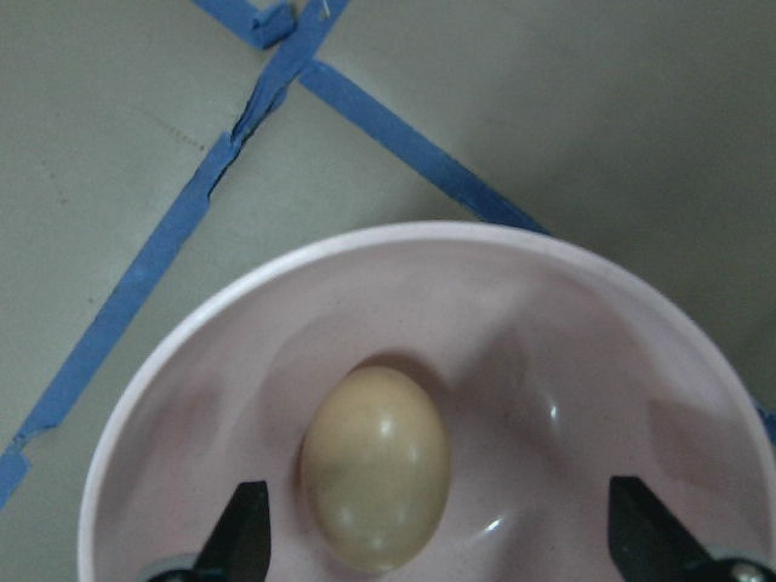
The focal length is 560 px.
**Question:** How far is the egg at (376, 449) from the end of the gripper fingers?
**Answer:** 2.4 cm

